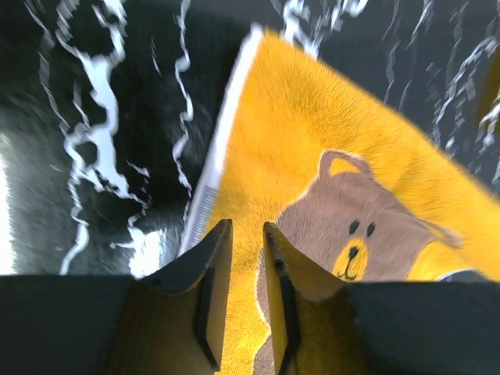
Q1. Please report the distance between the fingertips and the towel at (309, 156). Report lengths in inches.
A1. 2.5 inches.

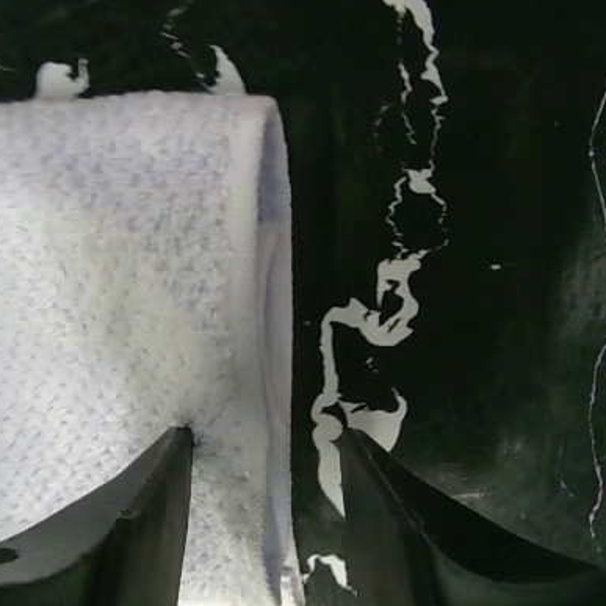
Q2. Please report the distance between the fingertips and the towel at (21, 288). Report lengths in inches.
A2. 2.7 inches.

